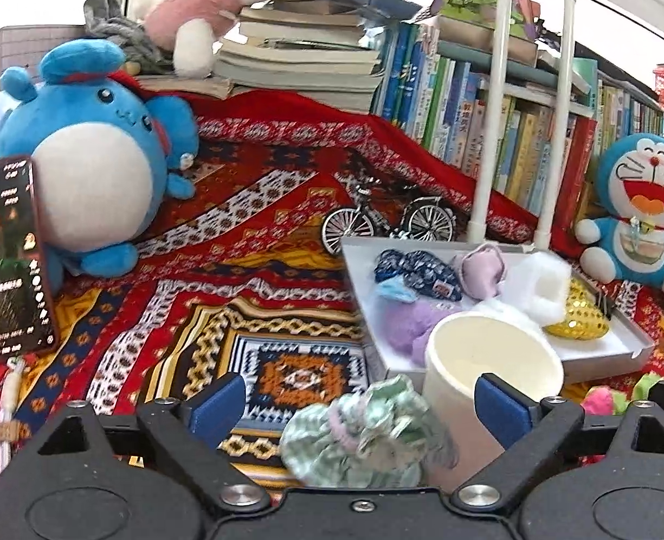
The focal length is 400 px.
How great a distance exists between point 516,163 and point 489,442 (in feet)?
1.705

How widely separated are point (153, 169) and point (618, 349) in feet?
1.750

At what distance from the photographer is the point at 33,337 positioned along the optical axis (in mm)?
271

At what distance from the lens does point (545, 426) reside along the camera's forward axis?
79mm

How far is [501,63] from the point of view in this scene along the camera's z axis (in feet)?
1.509

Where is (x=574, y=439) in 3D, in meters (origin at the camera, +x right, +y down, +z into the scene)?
(0.058, 0.041, 0.078)

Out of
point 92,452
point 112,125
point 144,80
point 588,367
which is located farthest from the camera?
point 144,80

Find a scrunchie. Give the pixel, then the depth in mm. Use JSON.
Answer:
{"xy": [366, 440], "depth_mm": 188}

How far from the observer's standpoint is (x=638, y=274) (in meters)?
0.490

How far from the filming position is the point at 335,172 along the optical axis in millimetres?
482

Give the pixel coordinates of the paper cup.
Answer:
(489,366)

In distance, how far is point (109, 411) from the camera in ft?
0.796

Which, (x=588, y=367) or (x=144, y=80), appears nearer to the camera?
(x=588, y=367)

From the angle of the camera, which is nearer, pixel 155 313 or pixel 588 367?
pixel 588 367

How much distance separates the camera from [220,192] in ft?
1.601

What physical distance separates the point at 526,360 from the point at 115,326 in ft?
1.059

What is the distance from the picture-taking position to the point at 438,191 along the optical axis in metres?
0.519

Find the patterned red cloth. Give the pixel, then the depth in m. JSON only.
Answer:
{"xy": [257, 284], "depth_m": 0.398}

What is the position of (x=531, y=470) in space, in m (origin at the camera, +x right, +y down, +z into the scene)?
(0.037, 0.038, 0.063)

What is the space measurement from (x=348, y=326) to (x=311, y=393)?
0.094 m
